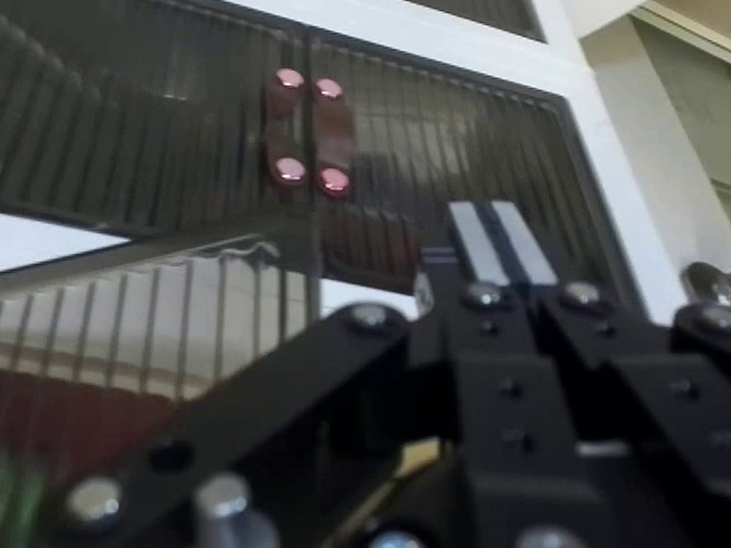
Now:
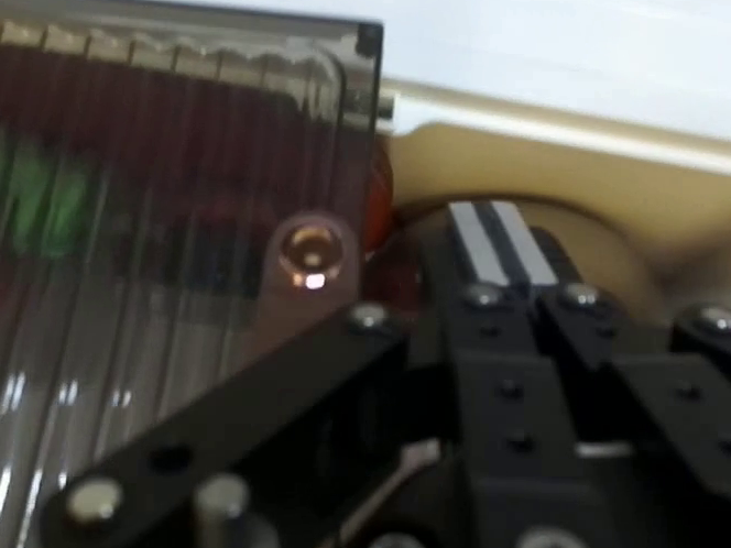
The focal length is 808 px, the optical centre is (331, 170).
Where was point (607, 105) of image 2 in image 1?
hidden
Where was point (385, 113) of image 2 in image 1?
hidden
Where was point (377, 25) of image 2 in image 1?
hidden
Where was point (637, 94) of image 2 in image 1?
hidden
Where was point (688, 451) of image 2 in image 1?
on the gripper
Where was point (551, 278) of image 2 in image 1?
on the gripper
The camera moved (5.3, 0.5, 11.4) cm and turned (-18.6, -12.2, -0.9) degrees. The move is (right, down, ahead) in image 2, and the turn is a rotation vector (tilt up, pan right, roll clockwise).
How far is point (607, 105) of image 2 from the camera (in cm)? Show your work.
Same point in image 1: hidden, so can't triangulate
Estimated depth ≈ 24.5 cm
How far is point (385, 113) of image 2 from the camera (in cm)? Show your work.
Same point in image 1: hidden, so can't triangulate
Estimated depth ≈ 24.4 cm
